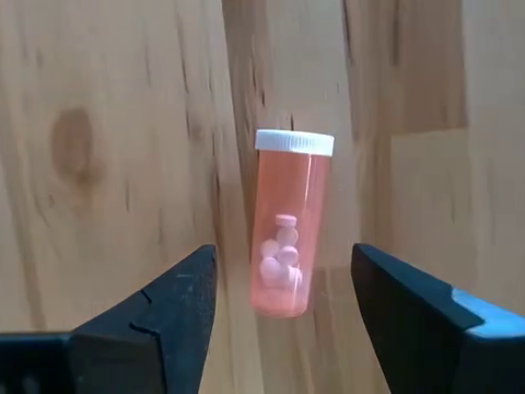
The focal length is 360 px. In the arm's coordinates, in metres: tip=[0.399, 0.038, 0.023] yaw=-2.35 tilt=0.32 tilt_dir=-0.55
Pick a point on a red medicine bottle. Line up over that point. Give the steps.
Red medicine bottle: pixel (284, 222)
Going straight down, the gripper lands at: (289, 243)
Offset right in the picture ≈ -0.001 m
Offset up in the picture ≈ 0.008 m
Picture right, in the arm's axes = (cos(yaw), sin(yaw)) = (cos(-2.35), sin(-2.35)) = (-0.703, -0.711)
Picture up, in the arm's axes = (-sin(yaw), cos(yaw)) = (0.711, -0.703)
Move = offset right × picture right + offset up × picture up = -0.001 × (-0.703, -0.711) + 0.008 × (0.711, -0.703) = (0.006, -0.005) m
Target = tip + move = (0.399, 0.038) + (0.006, -0.005) = (0.405, 0.033) m
Length of the move = √(0.006² + (-0.005)²) = 0.008 m
Lined up already (within 0.02 m)? 0.008 < 0.02, so yes
